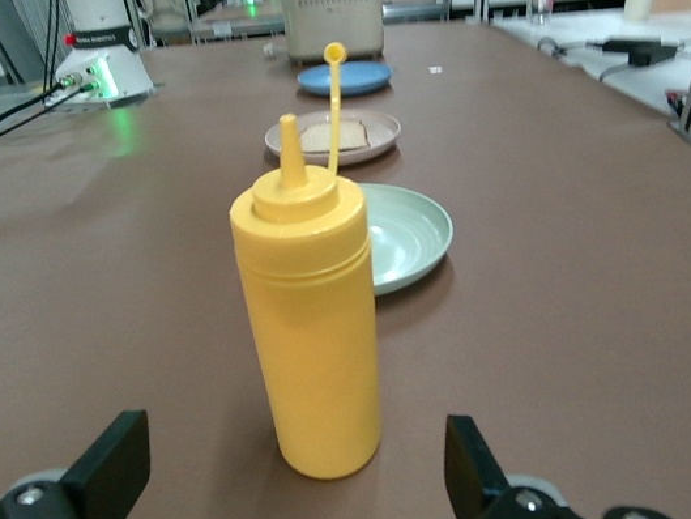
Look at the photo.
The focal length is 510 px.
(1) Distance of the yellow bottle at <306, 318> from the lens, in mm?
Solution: 224
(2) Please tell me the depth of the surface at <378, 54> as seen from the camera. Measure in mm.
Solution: 1277
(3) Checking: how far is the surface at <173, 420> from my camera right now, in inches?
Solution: 13.2
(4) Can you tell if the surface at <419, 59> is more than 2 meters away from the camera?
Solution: no
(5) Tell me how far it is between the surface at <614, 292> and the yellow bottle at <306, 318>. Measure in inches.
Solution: 12.0
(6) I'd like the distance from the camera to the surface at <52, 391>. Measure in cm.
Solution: 36.3
